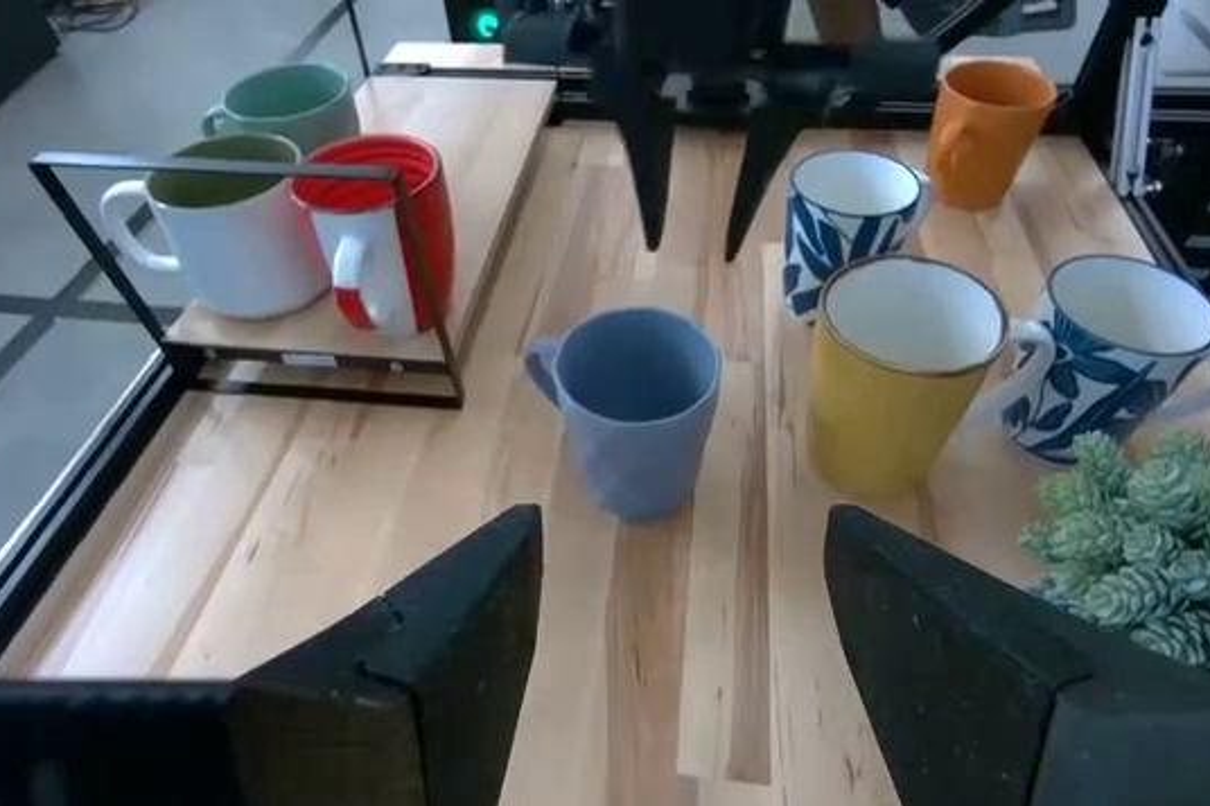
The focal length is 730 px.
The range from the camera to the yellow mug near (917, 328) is 40.8 centimetres.
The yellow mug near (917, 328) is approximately 12.8 centimetres in width.
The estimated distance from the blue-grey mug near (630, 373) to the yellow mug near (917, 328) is 16.5 centimetres.
